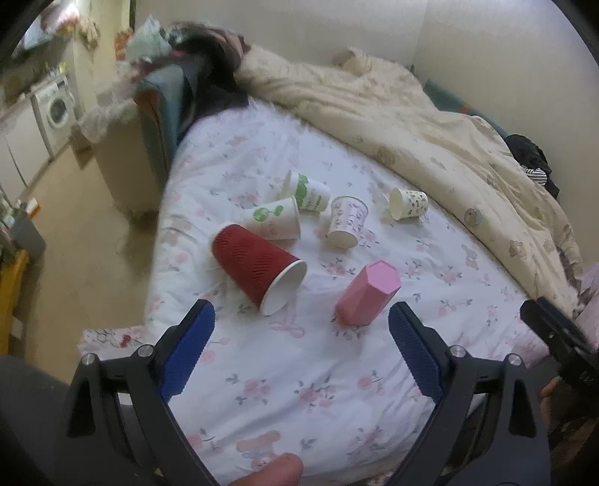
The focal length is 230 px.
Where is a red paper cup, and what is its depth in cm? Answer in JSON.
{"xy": [269, 274], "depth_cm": 25.7}
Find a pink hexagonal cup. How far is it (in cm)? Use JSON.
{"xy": [377, 282], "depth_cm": 25.9}
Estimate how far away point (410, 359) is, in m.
0.083
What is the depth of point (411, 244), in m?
0.436
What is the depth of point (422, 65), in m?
1.177
